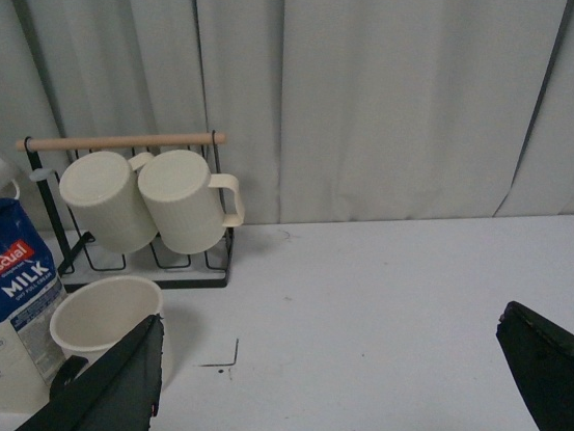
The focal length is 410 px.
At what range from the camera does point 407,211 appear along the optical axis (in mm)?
622

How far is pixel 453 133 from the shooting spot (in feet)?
1.781

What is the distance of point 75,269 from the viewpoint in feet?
1.741

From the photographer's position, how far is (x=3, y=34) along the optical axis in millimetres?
458

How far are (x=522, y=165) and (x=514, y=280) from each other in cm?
17.0

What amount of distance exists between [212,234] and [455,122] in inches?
13.32

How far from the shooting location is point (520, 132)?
0.542m

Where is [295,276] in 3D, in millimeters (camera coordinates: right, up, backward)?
(10, -78, -524)

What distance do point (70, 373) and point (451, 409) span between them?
0.319 meters

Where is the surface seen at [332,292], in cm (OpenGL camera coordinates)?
(5.5, -9.3, -49.7)

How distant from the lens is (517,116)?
0.530m

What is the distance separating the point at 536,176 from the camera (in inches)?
23.03

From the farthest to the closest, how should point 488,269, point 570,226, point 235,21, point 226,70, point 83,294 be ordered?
point 570,226 → point 488,269 → point 226,70 → point 235,21 → point 83,294

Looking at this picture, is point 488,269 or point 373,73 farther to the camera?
point 488,269

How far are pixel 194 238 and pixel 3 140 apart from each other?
11.74 inches

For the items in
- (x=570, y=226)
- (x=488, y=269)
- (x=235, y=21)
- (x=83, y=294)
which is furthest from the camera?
(x=570, y=226)

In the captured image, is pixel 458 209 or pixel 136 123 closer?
pixel 136 123

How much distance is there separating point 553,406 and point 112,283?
376mm

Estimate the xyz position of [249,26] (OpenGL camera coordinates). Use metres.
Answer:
(-0.042, 0.211, -0.463)

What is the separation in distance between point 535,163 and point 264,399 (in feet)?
1.567

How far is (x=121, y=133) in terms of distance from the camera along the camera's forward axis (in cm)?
53.2

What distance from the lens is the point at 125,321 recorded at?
40.9 centimetres

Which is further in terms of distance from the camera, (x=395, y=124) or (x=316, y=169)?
(x=316, y=169)
